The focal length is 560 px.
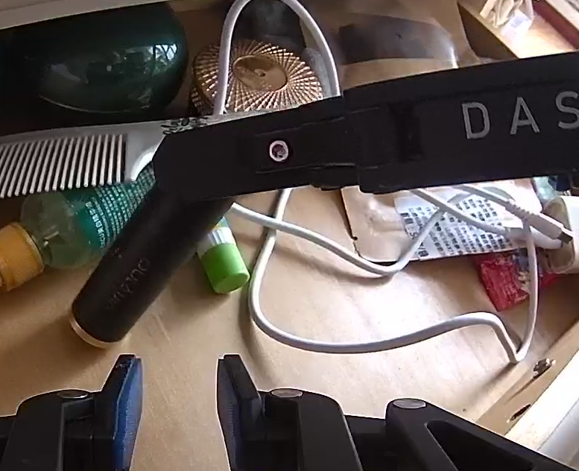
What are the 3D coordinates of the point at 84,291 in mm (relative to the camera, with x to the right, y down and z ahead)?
(-60, 17, 157)

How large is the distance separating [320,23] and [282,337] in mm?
193

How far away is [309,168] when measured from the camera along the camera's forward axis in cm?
11.0

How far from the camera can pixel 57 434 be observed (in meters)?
0.078

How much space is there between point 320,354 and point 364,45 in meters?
0.182

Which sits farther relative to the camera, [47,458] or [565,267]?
[565,267]

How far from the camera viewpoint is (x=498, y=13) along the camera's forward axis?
0.369 meters

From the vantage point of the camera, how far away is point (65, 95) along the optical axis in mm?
204

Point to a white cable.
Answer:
[320, 276]

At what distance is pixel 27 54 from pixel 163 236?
11.7 centimetres

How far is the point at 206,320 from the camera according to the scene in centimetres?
20.6

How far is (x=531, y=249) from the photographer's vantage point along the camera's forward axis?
0.864 ft

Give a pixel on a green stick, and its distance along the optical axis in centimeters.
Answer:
[223,261], 20.8 centimeters

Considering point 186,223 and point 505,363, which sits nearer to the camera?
point 186,223

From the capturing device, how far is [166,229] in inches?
5.52

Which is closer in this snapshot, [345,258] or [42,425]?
[42,425]

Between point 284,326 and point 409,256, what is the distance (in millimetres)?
74

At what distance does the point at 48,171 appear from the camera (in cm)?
18.0

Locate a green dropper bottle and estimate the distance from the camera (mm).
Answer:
[52, 239], 174 mm

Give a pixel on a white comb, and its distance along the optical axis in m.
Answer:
[15,176], 0.177 m

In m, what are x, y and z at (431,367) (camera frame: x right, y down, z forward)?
(0.063, 0.055, 0.231)
